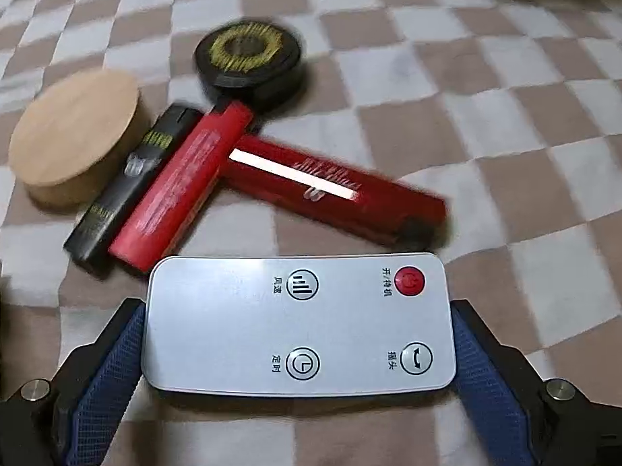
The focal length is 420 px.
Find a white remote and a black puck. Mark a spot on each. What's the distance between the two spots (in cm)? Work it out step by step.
White remote: at (292, 324), depth ≈ 10.2 cm
Black puck: at (251, 60), depth ≈ 16.4 cm
Offset in the image plane ≈ 9.0 cm
Depth offset = 16.4 - 10.2 = 6.2 cm
Distance = sqrt(offset in the image plane^2 + depth offset^2) = sqrt(9.0^2 + 6.2^2) = 10.9 cm
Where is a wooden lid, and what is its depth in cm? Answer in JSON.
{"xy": [63, 145], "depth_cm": 14.7}
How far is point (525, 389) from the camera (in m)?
0.069
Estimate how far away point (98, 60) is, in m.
0.199
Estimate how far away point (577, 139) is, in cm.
15.3
